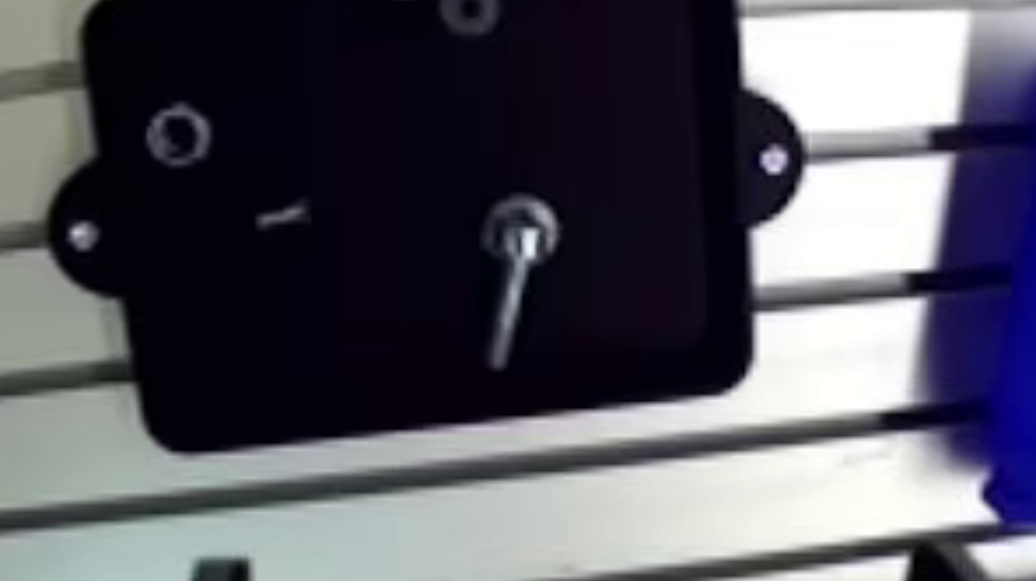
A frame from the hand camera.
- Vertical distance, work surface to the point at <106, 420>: 0.0 cm.
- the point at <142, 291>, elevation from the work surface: 1.5 cm.
